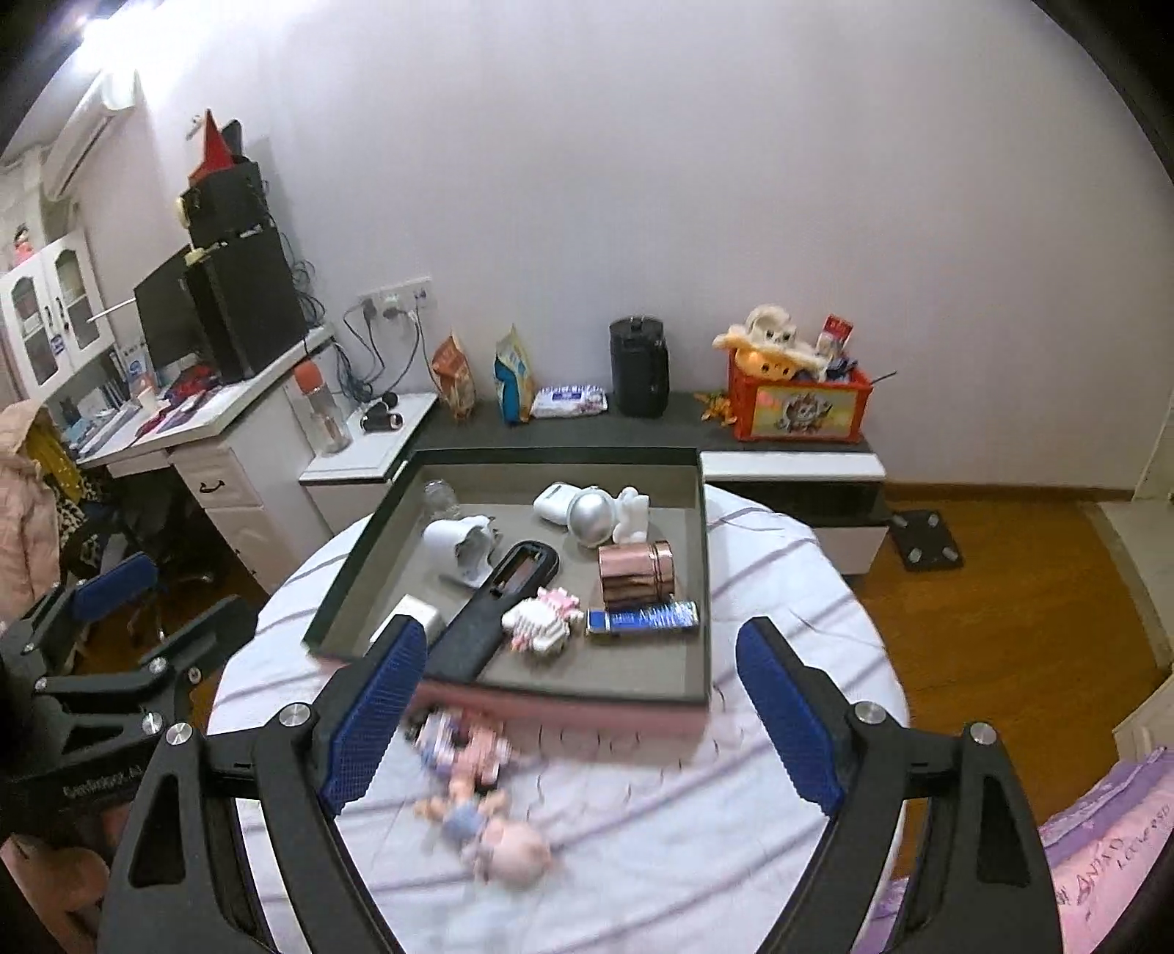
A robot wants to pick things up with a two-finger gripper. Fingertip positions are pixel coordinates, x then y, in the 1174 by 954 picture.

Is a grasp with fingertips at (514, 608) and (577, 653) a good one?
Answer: Yes

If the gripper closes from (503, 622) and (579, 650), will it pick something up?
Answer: Yes

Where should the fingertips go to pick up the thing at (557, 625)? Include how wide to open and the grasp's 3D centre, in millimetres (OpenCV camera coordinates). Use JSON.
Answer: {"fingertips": [[507, 601], [590, 658]], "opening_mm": 83, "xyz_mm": [-24, 91, 321]}

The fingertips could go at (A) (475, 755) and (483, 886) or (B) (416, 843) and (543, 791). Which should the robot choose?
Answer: B

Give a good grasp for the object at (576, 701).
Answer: [[569, 746], [627, 685]]

